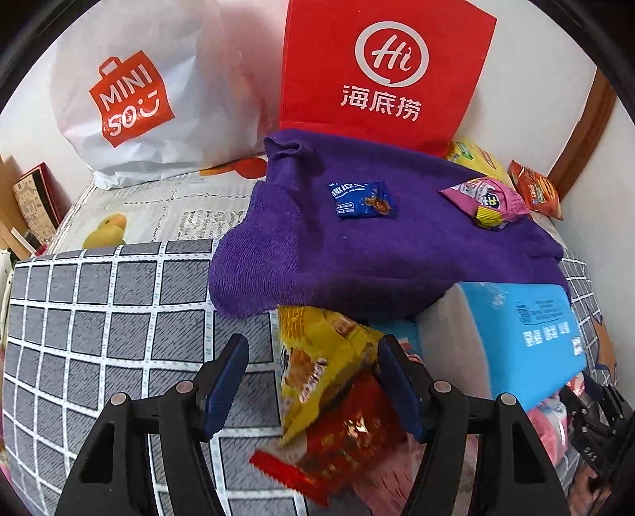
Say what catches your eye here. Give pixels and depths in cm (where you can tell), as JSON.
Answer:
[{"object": "red foil packet", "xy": [341, 444], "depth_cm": 9.0}, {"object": "pink packet", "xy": [487, 198], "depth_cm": 21.1}, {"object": "small blue packet", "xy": [361, 201], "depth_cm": 21.1}, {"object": "yellow snack packet", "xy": [317, 349]}, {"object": "purple towel", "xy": [356, 245], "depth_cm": 19.4}]

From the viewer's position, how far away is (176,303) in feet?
0.472

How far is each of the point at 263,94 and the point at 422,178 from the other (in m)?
0.228

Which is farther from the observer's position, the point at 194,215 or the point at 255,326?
the point at 194,215

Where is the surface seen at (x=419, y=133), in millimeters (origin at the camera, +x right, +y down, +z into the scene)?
(133, -176, 246)

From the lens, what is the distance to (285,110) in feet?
0.743

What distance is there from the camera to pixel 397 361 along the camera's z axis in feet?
0.295

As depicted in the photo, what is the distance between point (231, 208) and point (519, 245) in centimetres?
34.7

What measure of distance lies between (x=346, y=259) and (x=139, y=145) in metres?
0.242

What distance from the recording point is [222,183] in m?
0.231

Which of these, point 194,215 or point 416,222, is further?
point 416,222

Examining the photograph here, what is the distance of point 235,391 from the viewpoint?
0.295 feet

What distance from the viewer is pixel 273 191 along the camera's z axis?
0.164 metres

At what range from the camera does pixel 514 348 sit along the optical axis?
0.310 ft

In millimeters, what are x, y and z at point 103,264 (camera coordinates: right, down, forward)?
(-166, -9, 141)

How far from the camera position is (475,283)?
0.120 m

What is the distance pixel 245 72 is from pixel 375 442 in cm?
33.4

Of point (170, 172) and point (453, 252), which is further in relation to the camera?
point (170, 172)
